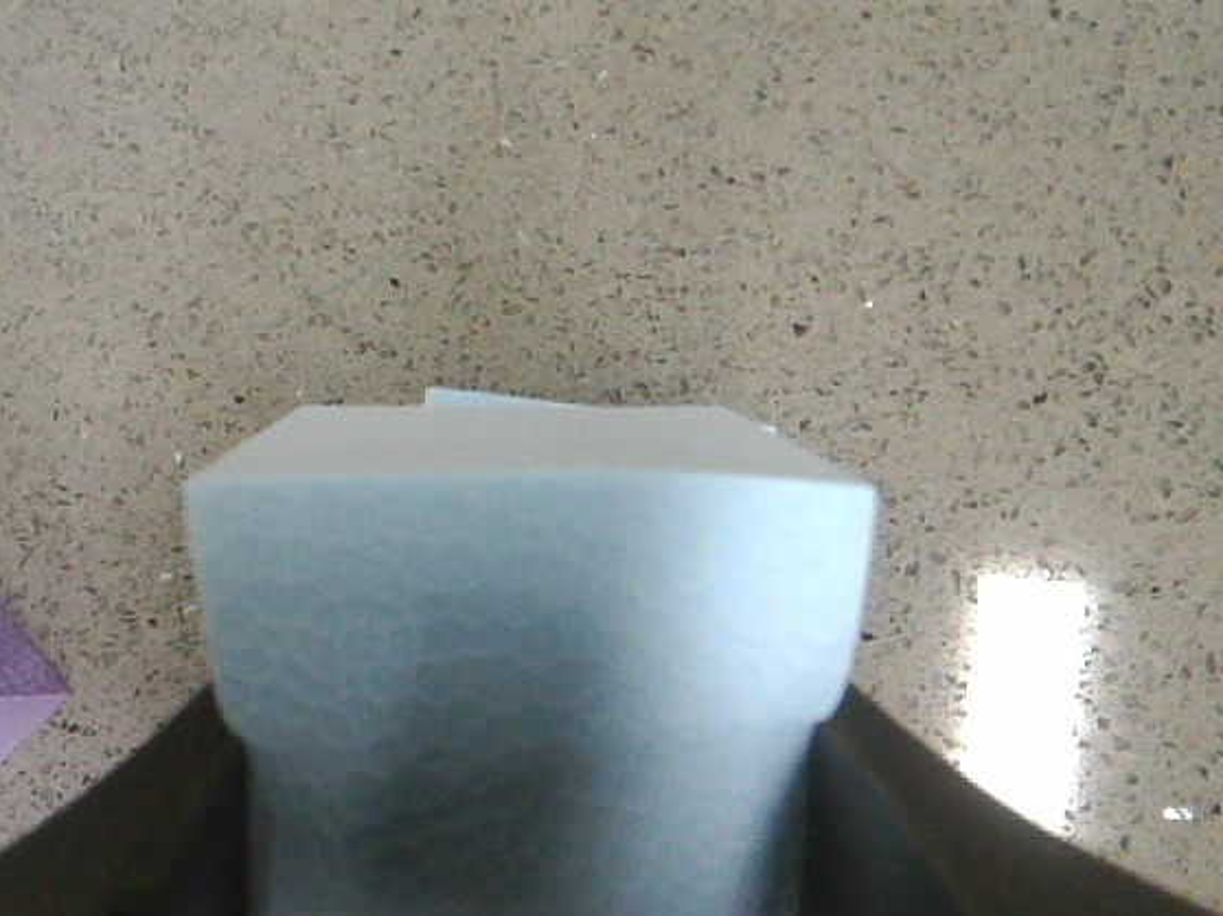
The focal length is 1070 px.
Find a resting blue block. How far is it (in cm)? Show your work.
Location: (533, 647)
Edge pixels: (235, 728), (812, 728)
Apparent size = 812 - 235 = 577 px
True size: about 5.1 cm
Distance from the camera = focal length * true size / apparent size = 1070 * 5.1 / 577 = 9.5 cm
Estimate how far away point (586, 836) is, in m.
0.096
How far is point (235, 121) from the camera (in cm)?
26.9
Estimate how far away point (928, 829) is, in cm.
8.0
